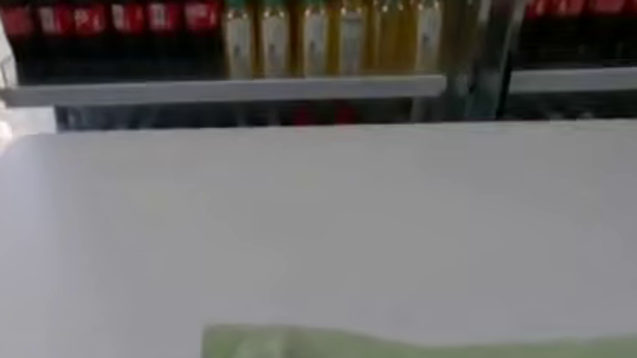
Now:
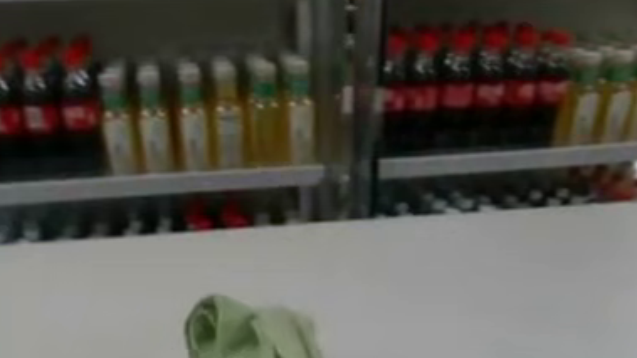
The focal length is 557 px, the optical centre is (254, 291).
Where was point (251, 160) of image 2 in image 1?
[370, 67]
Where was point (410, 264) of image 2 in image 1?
[559, 167]
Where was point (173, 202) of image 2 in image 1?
[284, 107]
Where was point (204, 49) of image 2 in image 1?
out of view
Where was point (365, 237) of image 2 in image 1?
[508, 140]
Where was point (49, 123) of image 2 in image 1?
[171, 21]
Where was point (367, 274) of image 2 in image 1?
[512, 174]
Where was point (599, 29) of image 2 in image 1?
out of view
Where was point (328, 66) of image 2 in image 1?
out of view
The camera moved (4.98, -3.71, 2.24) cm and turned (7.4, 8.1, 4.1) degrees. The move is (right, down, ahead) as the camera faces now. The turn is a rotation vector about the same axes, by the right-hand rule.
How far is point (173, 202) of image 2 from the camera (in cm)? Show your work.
In image 1: (284, 107)
Lens distortion: small
Corrected for the turn = (284, 107) rotated by (-7.4, -8.1, -4.1) degrees = (195, 185)
Shift in x = 195 − 173 = 22 px
Pixels from centre = 195 − 254 = -59 px
Depth = (focal length × move right − pixels from centre × move ahead) / shift = (557 × 4.98 − (-59) × 2.24) / 22 = (2773.86 − (-132.16)) / 22 = 2906.02 / 22 = 132.1 cm
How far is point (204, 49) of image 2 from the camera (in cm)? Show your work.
In image 1: out of view, so can't triangulate
Depth by eye ≈ 130.5 cm
